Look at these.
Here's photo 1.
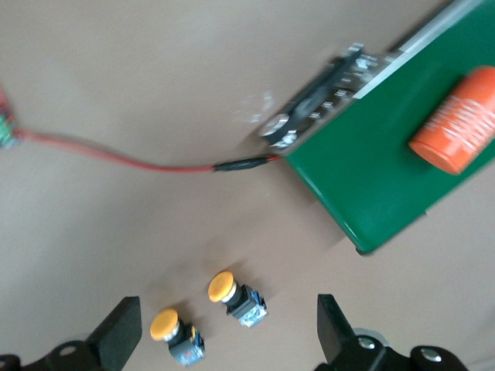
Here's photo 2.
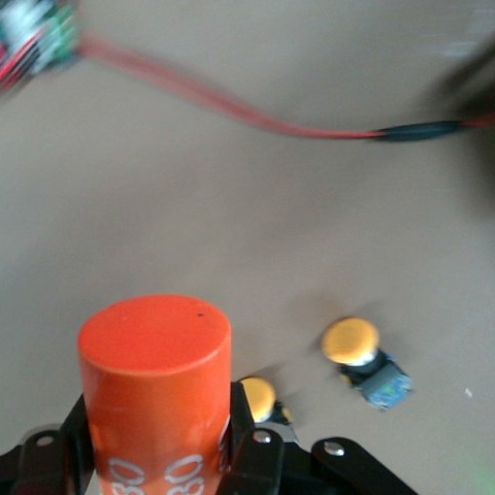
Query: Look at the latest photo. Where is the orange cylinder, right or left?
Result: left
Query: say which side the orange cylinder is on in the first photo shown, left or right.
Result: right
